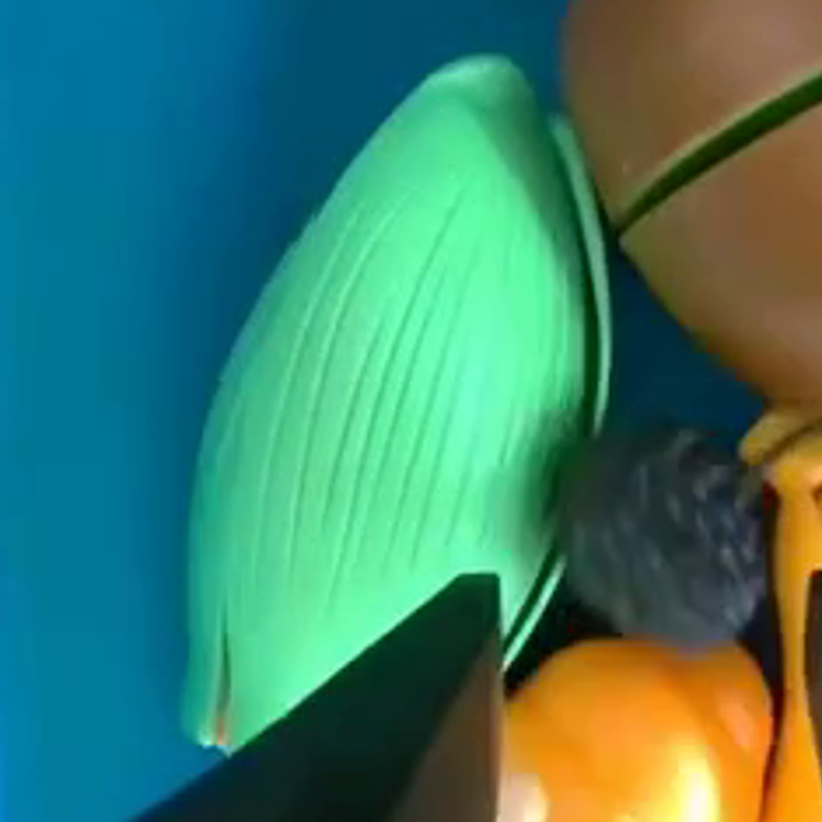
In a horizontally flipped copy of this photo, which side of the tupperware located at column 54, row 215 would the brown kiwi located at column 809, row 159 be on: left or right?
Left
Seen from the camera, in which direction would pushing the brown kiwi located at column 809, row 159 sideways never bring it nearer to the tupperware located at column 54, row 215: right or left?
Right
If a robot asked for the rightmost of the dark berry located at column 669, row 536 and the green pepper located at column 404, row 404 picked the dark berry located at column 669, row 536, did it make a mistake?
No
If the box drawn around the green pepper located at column 404, row 404 is expanded until it covers the dark berry located at column 669, row 536 too, which vertical edge of the box stays where it was, the right or left one?
Left
If you slide a sheet of paper down over the printed photo from its top edge, which of the brown kiwi located at column 809, row 159 or the green pepper located at column 404, row 404 gets hidden first?
The brown kiwi
